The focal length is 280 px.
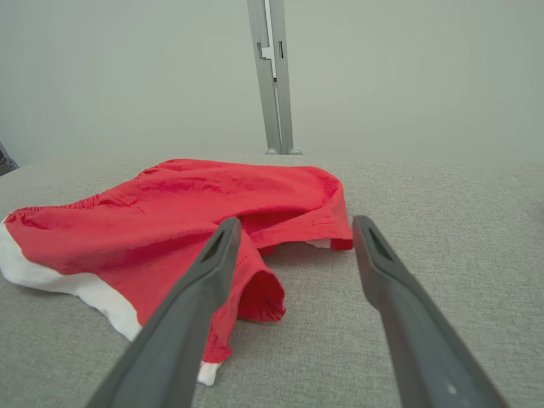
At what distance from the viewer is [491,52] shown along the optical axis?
55.0cm

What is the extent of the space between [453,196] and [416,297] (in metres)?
0.276

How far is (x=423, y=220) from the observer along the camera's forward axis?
264 millimetres

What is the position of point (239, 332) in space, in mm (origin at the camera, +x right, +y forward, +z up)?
(-22, 193, -88)

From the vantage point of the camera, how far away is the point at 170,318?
6.7cm

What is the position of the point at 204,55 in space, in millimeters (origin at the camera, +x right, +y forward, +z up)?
(-168, 697, 368)

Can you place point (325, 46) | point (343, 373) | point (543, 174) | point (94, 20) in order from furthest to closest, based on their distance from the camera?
point (94, 20) → point (325, 46) → point (543, 174) → point (343, 373)

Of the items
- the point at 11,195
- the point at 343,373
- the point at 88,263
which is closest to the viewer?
the point at 343,373

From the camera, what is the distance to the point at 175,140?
853 millimetres

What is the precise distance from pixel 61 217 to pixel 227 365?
0.210 meters

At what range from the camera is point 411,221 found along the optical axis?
0.264 m

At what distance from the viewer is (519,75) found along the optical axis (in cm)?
55.9

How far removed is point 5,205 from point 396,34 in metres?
0.755

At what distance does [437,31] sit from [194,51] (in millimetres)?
556

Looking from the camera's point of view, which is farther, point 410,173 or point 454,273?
point 410,173

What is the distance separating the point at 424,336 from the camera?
0.062 metres

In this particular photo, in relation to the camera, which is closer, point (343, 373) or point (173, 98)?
point (343, 373)

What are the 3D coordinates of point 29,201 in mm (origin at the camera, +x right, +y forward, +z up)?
(-335, 391, 3)

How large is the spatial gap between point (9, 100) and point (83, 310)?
1.071 metres

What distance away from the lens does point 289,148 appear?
0.785 meters

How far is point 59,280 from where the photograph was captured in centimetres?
22.6

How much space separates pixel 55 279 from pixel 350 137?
2.194 ft

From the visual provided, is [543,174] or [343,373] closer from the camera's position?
[343,373]
